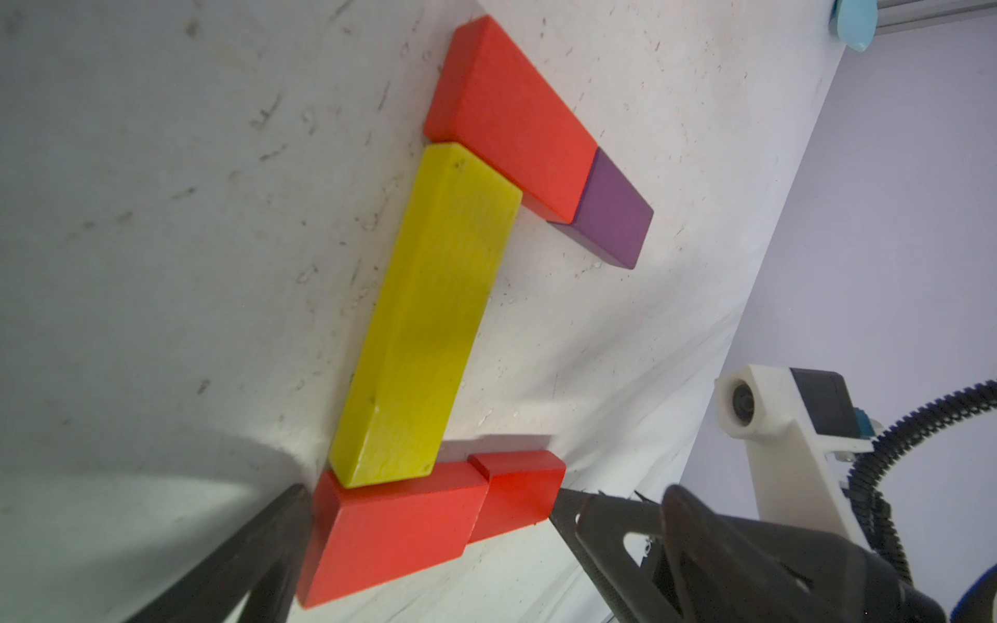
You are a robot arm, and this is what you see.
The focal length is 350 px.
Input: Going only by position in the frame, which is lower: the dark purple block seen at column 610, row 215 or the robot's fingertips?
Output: In the frame, the robot's fingertips appear lower than the dark purple block seen at column 610, row 215.
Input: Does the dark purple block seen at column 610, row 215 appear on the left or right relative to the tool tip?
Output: Hmm, right.
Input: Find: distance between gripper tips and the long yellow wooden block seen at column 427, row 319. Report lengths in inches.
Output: Approximately 2 in.
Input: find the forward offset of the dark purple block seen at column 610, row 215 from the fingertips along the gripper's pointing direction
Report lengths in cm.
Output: Approximately 8 cm.
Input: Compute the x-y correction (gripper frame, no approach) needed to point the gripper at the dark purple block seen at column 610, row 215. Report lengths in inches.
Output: Go 2 in right and 2 in up.
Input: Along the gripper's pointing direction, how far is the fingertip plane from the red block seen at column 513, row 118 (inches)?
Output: 2 in in the pointing direction.
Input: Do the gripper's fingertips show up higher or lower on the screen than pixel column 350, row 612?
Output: In the image, the gripper's fingertips appear higher than pixel column 350, row 612.
